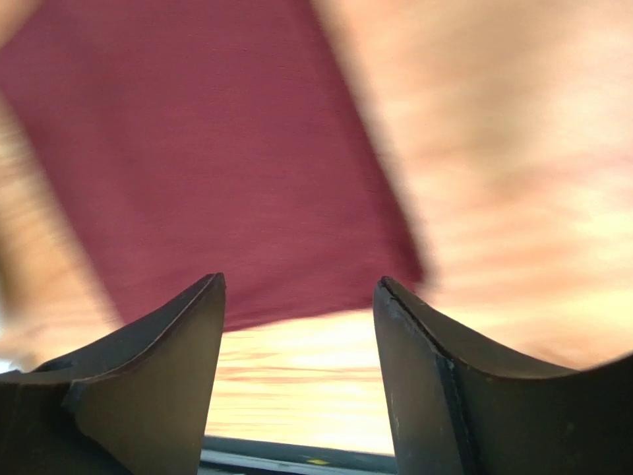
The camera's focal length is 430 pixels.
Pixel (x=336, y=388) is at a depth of 280 mm.
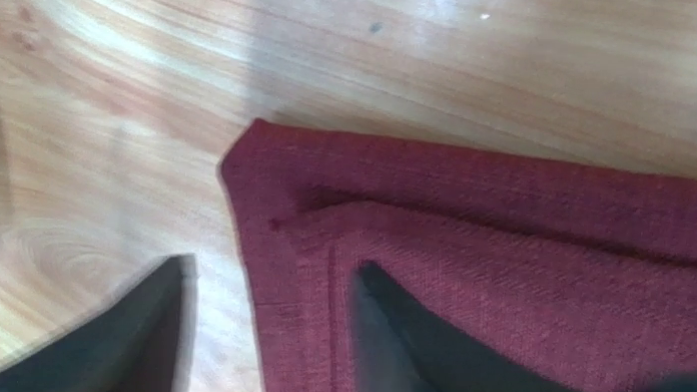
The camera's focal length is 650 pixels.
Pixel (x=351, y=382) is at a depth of 198 mm.
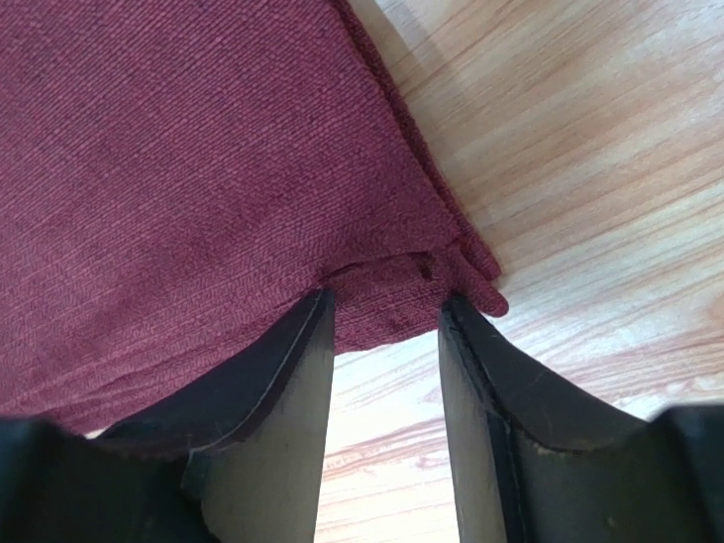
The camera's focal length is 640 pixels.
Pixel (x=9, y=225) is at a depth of 177 mm.
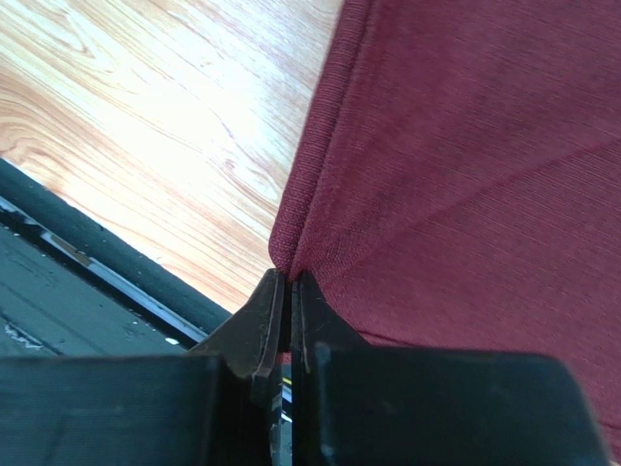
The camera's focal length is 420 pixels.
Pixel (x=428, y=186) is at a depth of 185 mm.
